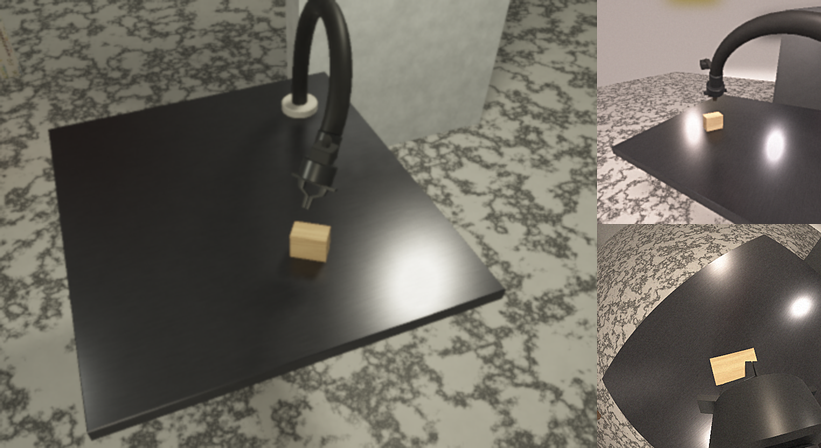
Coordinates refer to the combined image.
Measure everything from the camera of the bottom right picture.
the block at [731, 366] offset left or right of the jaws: 2.0 centimetres to the left
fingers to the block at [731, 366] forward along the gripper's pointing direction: 4.7 centimetres
